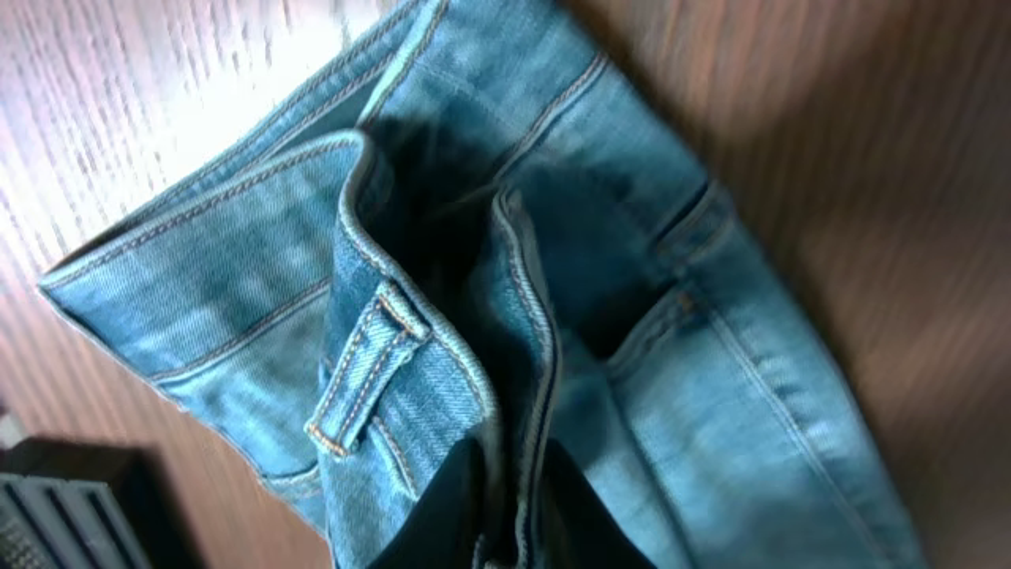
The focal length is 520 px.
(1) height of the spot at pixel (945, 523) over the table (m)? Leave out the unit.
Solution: 0.000
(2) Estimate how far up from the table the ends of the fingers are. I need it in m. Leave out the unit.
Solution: 0.079
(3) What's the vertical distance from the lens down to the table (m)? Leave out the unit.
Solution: 0.147
